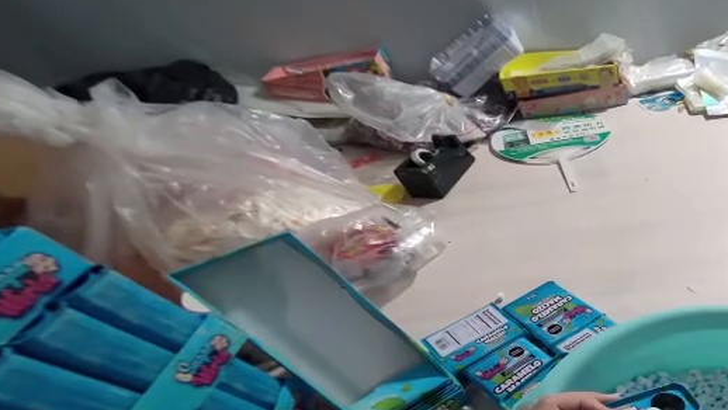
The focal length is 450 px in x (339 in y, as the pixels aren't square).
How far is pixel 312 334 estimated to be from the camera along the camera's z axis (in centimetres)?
46.5

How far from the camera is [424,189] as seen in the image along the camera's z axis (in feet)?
2.78

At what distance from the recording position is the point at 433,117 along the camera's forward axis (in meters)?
0.96

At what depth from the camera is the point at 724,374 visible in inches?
12.22

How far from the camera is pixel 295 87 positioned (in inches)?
45.95

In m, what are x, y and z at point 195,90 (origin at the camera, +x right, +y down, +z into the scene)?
(-0.235, -0.231, 1.132)

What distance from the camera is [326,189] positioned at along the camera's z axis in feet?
2.69

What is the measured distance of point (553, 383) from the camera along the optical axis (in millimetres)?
313

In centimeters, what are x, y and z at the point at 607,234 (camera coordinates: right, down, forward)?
(30.3, 2.7, 60.6)

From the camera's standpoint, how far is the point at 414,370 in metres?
0.45

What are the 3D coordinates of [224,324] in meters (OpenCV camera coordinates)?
(-0.094, 0.111, 0.393)

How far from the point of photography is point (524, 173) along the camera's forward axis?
825 mm
